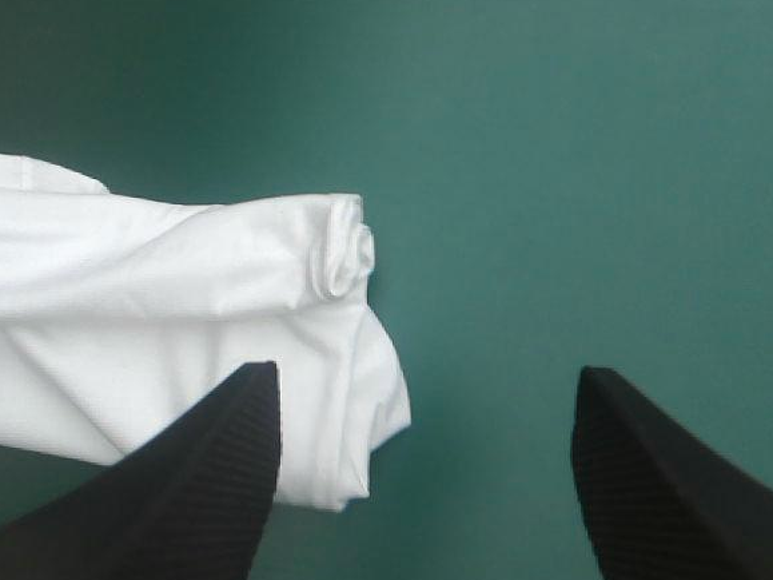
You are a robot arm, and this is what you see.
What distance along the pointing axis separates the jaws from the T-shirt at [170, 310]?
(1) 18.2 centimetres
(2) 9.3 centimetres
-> (1) 18.2 centimetres
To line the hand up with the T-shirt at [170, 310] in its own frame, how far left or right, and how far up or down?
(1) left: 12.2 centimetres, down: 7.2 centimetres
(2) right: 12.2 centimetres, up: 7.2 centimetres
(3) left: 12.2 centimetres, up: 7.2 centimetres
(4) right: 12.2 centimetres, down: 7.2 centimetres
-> (1) left: 12.2 centimetres, down: 7.2 centimetres
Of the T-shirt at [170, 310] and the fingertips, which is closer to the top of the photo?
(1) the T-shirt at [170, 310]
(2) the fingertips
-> (1) the T-shirt at [170, 310]
